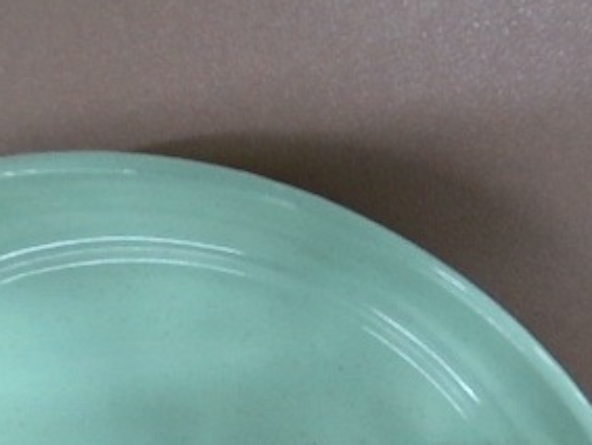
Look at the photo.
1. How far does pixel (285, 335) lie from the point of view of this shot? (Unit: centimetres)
15.0 centimetres.
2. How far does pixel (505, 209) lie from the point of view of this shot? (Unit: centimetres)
14.4 centimetres.
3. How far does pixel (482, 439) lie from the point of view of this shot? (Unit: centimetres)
14.4 centimetres.
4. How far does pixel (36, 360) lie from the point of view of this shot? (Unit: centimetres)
15.8 centimetres.
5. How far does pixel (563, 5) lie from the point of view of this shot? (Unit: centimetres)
13.8 centimetres.
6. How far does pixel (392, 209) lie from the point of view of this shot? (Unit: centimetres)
14.7 centimetres.
